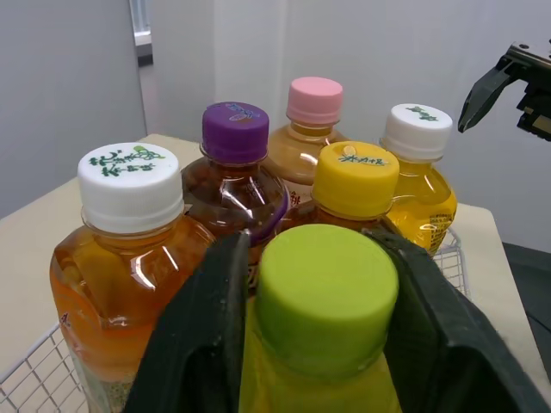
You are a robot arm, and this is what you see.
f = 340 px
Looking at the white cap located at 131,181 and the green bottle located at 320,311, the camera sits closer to the green bottle.
